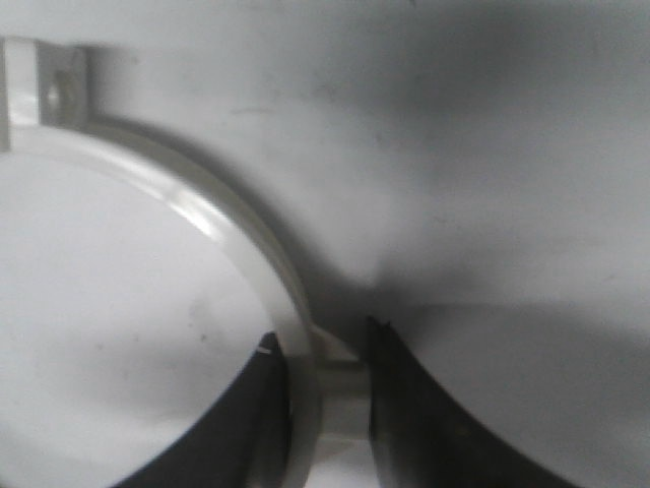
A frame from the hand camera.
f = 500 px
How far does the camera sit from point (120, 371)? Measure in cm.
13.2 cm
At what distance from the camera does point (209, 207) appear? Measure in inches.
3.9 in
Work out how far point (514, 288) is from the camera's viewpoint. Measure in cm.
12.1 cm
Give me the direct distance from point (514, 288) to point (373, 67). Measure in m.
0.062 m
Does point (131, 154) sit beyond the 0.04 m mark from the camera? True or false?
true
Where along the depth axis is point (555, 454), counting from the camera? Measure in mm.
133 mm
